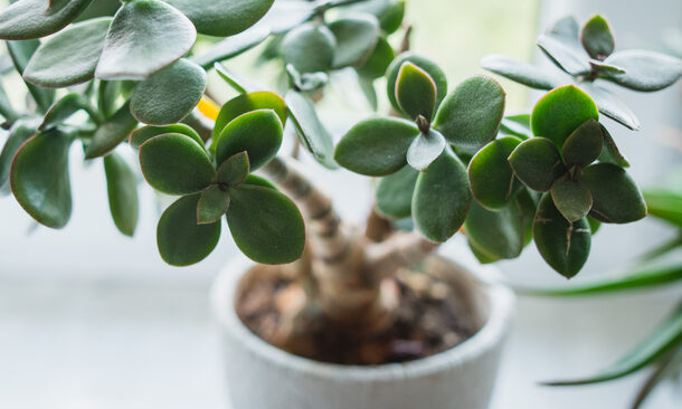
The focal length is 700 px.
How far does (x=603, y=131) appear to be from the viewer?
0.28 meters

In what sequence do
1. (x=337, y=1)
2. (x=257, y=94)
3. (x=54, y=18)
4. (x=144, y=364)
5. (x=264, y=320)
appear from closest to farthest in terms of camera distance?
(x=54, y=18) < (x=257, y=94) < (x=337, y=1) < (x=264, y=320) < (x=144, y=364)

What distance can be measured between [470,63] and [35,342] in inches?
22.5

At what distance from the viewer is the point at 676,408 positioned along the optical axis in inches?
26.8

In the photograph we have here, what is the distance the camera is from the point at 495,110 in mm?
288

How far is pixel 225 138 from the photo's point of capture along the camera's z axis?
0.92 feet

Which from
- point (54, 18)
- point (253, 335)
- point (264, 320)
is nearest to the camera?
point (54, 18)

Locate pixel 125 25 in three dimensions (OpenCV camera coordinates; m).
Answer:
(-0.08, -0.07, 0.25)

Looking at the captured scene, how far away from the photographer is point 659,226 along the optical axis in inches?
31.0

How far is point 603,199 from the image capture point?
285mm

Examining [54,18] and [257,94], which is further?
[257,94]

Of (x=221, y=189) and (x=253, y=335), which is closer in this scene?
(x=221, y=189)

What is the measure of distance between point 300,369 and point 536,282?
1.48ft

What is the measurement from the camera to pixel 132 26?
25 cm

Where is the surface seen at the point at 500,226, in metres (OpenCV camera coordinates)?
(0.07, 0.01, 0.32)

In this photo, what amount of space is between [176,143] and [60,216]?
7cm

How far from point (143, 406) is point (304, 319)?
0.25 metres

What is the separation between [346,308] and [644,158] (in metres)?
0.43

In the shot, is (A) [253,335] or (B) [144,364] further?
(B) [144,364]

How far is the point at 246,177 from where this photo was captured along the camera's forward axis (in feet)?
0.95

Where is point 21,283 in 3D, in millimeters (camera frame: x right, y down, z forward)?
(-373, 92, 797)

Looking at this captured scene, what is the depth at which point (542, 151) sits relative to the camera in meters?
0.28

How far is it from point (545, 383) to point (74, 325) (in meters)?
0.52
